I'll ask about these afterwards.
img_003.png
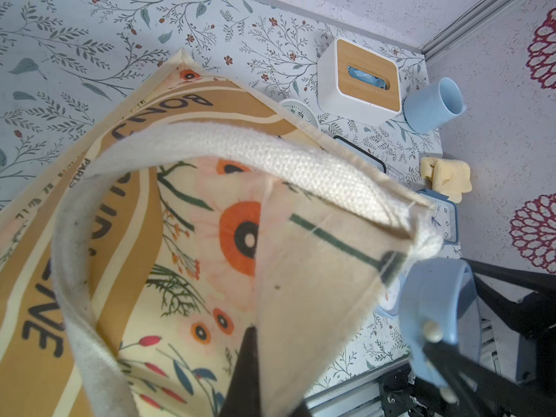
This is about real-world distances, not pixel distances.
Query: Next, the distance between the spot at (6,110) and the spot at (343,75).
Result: 511 millimeters
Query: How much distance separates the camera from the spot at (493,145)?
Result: 637 millimeters
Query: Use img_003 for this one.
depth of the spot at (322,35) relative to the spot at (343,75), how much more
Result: 75 millimeters
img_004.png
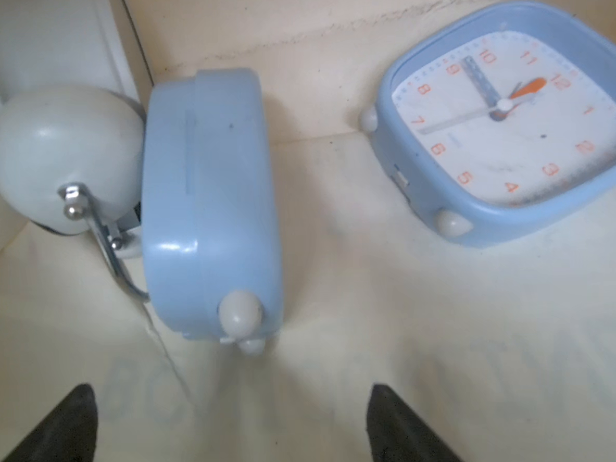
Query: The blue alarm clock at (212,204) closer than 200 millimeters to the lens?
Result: Yes
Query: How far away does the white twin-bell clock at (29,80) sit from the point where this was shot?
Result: 101 millimeters
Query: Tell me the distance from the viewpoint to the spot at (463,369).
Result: 166 millimeters
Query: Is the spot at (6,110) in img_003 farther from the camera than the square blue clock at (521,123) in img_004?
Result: Yes
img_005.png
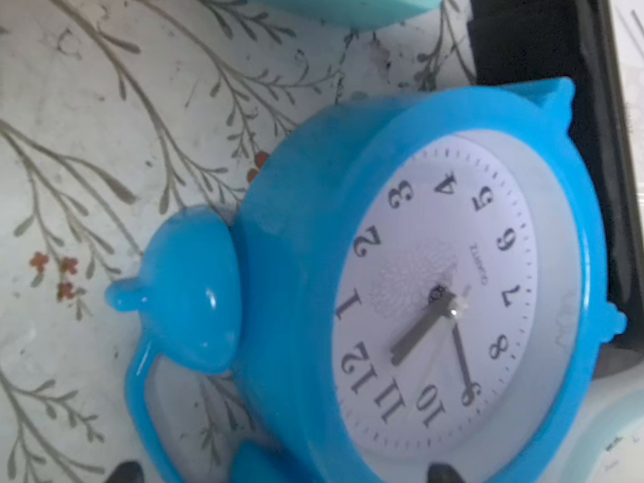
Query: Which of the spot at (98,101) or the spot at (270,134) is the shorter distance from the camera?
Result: The spot at (98,101)
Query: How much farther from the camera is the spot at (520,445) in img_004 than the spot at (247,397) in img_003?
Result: 97 millimeters
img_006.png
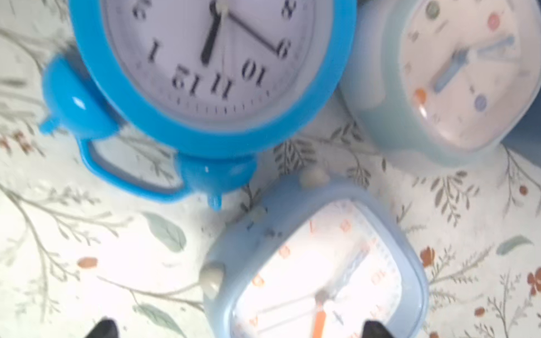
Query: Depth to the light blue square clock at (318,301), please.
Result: 187 millimeters
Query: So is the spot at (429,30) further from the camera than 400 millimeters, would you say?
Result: No
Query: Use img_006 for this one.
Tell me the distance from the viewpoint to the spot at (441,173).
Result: 195 millimeters
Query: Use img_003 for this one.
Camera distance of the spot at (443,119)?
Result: 573 millimeters
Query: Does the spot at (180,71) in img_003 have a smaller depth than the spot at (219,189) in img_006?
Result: No
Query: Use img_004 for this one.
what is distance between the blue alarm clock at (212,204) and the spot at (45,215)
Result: 64 millimeters
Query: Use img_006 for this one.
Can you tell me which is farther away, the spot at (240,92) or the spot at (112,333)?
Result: The spot at (240,92)
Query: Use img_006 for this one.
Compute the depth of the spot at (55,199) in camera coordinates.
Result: 155 millimeters
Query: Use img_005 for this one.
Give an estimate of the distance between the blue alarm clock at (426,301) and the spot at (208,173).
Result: 65 millimeters
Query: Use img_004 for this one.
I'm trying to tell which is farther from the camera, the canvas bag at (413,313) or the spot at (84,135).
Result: The canvas bag at (413,313)
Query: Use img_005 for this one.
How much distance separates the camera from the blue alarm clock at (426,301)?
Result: 140 millimeters
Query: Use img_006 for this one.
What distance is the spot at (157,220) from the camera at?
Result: 173 millimeters
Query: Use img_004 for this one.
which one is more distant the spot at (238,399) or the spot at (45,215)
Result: The spot at (238,399)
